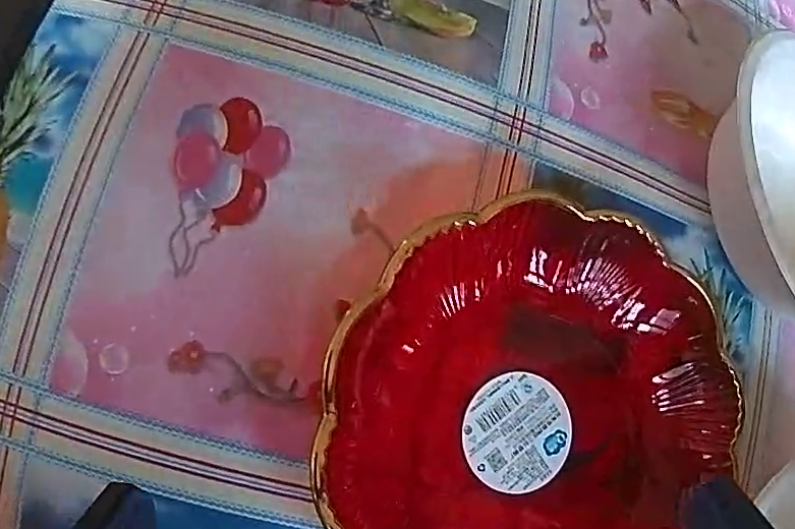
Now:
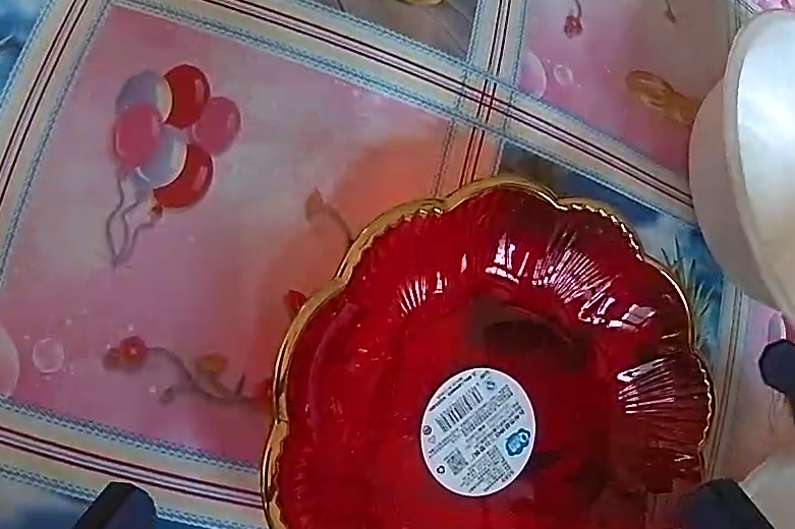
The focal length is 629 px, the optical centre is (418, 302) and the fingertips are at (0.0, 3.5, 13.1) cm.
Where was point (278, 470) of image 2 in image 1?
[326, 465]
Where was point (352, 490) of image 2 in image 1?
[396, 486]
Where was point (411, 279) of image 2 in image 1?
[450, 287]
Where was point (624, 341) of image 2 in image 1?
[654, 345]
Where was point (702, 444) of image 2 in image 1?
[733, 444]
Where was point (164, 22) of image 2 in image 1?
[218, 59]
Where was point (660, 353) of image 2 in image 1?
[688, 357]
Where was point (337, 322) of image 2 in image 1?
[379, 327]
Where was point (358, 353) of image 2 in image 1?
[401, 356]
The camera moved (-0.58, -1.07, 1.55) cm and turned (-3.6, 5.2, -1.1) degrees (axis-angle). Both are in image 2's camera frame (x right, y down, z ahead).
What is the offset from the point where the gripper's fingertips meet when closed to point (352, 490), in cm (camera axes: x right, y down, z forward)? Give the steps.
In image 1: (396, 486)
Lens distortion: small
Corrected for the turn = (396, 486) rotated by (3.6, -5.2, 1.1) degrees = (336, 444)
Disparity in y = 444 - 490 = -46 px
Pixels from centre = 444 - 302 = 142 px
Depth = (focal length × move down - pixels from centre × move ahead) / disparity = (629 × (-1.07) - 142 × 1.55) / (-46) = (-673.03 - 220.1) / (-46) = -893.13 / (-46) = 19.4 cm
Right of the camera ≈ -2.1 cm
Down from the camera ≈ 6.0 cm
From the fingertips = (right, down, depth) - fingertips = (-2.1, 6.0, 19.4) - (0.0, 3.5, 13.1) = (-2.1, 2.5, 6.3) cm
Would closing now pinch that exact spot? no
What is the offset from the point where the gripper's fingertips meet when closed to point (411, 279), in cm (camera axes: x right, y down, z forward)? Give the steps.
In image 1: (450, 287)
Lens distortion: small
Corrected for the turn = (450, 287) rotated by (3.6, -5.2, 1.1) degrees = (394, 247)
Disparity in y = 247 - 279 = -32 px
Pixels from centre = 247 - 302 = -55 px
Depth = (focal length × move down - pixels from centre × move ahead) / disparity = (629 × (-1.07) - (-55) × 1.55) / (-32) = (-673.03 - (-85.25)) / (-32) = -587.78 / (-32) = 18.4 cm
Right of the camera = (x - centre x) × depth / focal length = (411 - 418) × 18.4 / 629 = -0.2 cm
Down from the camera = (y - centre y) × depth / focal length = (279 - 302) × 18.4 / 629 = -0.7 cm
From the fingertips = (right, down, depth) - fingertips = (-0.2, -0.7, 18.4) - (0.0, 3.5, 13.1) = (-0.2, -4.2, 5.3) cm
Would closing now pinch that exact spot? no
